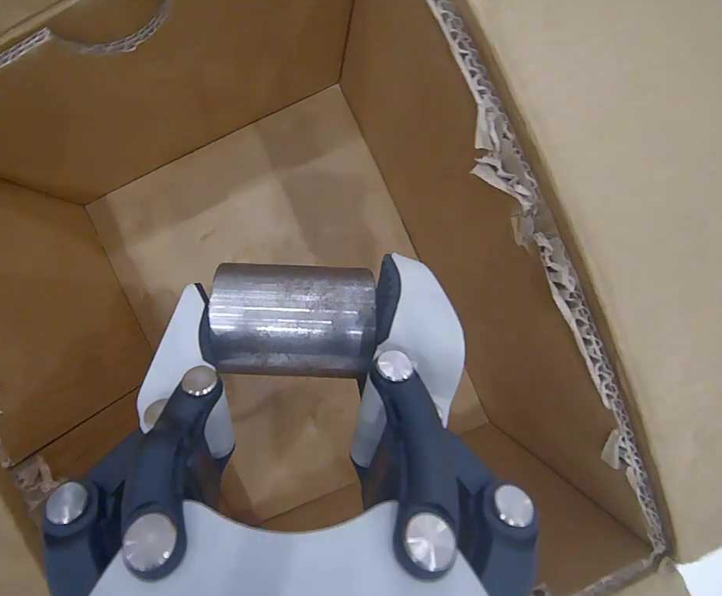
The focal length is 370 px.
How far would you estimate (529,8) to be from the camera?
0.435 feet

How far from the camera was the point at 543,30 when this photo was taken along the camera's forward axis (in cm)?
13.4

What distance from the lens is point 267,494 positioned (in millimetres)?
292

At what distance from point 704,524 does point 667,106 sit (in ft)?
0.525

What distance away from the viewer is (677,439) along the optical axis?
153mm

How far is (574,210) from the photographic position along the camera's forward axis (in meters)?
0.142

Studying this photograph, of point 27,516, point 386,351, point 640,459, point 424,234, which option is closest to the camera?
point 386,351

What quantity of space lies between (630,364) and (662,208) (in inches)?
2.29

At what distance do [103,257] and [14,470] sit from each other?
172 mm

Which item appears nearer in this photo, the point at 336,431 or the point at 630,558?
the point at 630,558

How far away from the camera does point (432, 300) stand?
10.3 centimetres

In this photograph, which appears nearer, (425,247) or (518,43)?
(518,43)

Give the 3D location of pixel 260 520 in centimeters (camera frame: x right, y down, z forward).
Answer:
(-7.8, 17.4, 29.2)

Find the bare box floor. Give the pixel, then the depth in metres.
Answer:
(256, 186), 0.273 metres

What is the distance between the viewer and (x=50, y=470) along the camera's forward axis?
0.139m

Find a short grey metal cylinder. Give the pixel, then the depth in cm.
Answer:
(289,319), 10.8 cm

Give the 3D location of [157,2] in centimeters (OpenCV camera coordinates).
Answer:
(-8.0, -11.6, 12.8)

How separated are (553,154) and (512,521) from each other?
4.79 inches

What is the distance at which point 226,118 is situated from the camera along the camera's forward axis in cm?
24.1
